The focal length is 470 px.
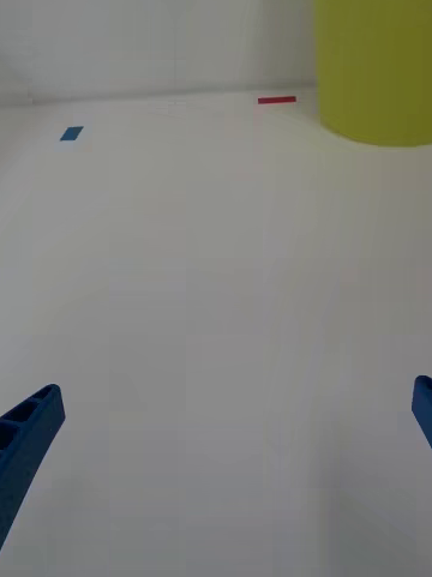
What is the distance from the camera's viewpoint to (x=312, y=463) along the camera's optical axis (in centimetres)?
20.9

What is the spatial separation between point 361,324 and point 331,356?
3.2cm

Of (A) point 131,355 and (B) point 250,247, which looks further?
(B) point 250,247

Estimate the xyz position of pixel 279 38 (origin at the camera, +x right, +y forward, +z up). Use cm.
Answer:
(7.6, 54.8, 30.2)

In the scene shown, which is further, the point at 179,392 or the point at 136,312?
the point at 136,312

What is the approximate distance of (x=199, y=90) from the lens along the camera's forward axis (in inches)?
23.56

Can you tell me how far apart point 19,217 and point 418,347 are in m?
0.329

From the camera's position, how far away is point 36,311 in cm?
31.0

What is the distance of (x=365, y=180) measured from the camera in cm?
40.2

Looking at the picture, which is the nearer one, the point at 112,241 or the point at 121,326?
the point at 121,326

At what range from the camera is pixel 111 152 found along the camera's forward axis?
49.0 centimetres

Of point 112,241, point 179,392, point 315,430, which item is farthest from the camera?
point 112,241

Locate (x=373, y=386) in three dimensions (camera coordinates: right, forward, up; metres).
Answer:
(0.079, 0.236, -0.049)

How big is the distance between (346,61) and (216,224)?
201 mm

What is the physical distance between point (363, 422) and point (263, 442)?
0.048m

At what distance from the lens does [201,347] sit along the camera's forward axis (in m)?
0.270

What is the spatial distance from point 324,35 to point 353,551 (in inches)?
16.42

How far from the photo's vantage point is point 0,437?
0.140m

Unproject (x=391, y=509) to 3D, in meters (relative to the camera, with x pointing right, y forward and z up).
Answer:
(0.071, 0.190, -0.088)

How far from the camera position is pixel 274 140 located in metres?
0.476

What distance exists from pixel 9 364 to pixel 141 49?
0.445 metres

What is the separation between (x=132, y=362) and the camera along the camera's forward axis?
0.875 ft

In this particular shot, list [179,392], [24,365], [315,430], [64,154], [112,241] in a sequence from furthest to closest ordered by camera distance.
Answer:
1. [64,154]
2. [112,241]
3. [24,365]
4. [179,392]
5. [315,430]
